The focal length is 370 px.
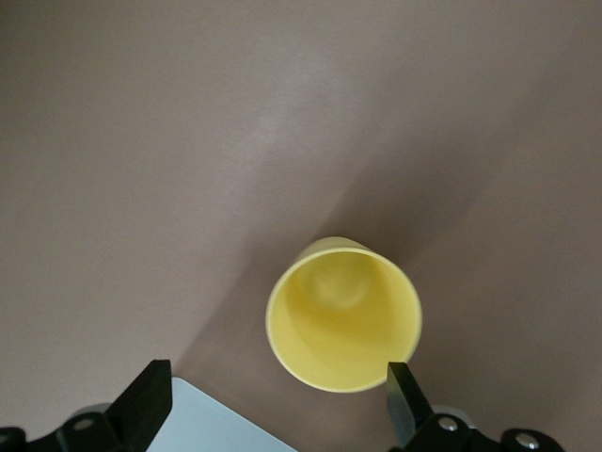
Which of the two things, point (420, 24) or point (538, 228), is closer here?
point (420, 24)

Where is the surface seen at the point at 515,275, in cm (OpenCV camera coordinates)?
(15.3, 3.3, 26.2)

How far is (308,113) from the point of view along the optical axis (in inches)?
9.61

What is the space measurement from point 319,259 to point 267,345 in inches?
3.07

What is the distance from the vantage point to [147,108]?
245 mm

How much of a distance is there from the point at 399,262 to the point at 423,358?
0.08 m

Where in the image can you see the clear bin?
[202,426]

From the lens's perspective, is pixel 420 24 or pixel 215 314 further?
pixel 215 314

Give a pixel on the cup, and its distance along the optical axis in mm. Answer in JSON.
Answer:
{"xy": [344, 316], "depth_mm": 258}

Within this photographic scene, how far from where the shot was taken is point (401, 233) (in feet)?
0.84

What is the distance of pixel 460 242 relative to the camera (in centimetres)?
25.8

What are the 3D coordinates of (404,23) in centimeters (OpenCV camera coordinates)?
(6.5, -13.3, 23.3)

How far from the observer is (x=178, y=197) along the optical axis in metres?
0.26

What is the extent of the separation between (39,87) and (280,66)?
16.3cm

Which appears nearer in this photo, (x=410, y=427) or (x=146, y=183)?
(x=410, y=427)

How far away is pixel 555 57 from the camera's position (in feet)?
0.77

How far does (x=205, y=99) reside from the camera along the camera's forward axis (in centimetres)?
24.3

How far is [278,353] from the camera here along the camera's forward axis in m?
0.19

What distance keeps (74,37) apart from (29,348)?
0.752ft
